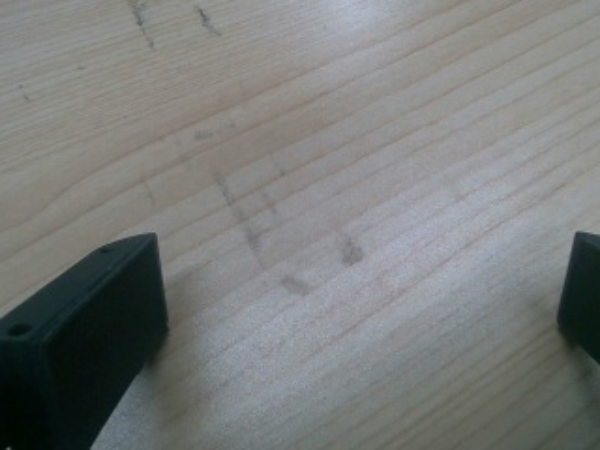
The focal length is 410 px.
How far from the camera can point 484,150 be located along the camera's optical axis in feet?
0.404

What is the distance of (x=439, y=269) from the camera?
108 mm

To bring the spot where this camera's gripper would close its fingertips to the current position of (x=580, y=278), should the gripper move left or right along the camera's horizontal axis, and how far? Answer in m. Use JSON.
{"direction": "right", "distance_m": 0.042}

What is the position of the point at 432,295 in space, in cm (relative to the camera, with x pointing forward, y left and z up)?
(10.5, -3.5, -1.8)

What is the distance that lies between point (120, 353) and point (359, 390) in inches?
2.14

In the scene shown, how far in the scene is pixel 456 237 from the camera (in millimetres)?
112

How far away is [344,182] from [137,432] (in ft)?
0.272

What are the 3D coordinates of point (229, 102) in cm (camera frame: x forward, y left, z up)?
(13.5, 2.3, 4.0)

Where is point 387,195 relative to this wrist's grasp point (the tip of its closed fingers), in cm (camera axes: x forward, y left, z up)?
(0.5, -1.1, 1.6)

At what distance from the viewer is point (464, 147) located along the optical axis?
12.4 centimetres

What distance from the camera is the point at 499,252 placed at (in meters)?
0.109

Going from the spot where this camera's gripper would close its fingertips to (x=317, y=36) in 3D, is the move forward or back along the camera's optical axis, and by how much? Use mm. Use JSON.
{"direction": "forward", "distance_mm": 33}

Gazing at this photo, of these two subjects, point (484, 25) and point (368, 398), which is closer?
point (368, 398)

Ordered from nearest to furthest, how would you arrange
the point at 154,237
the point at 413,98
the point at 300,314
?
the point at 154,237, the point at 300,314, the point at 413,98

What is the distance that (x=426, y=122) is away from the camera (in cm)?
12.9

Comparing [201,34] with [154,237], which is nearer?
[154,237]

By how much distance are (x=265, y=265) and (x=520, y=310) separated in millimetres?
68

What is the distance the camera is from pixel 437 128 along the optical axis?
0.127 m

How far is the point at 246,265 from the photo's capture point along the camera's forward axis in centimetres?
11.1

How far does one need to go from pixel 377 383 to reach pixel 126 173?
0.306ft

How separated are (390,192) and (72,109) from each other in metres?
0.106

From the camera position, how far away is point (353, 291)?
0.351 ft

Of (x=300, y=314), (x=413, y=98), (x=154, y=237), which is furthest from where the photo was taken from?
(x=413, y=98)

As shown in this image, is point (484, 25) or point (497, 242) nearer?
point (497, 242)

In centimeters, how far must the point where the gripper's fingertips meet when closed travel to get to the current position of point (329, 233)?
0.9

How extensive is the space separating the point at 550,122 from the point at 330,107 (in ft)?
0.232

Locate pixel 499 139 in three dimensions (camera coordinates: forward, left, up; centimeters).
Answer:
(12.5, -6.3, 2.7)
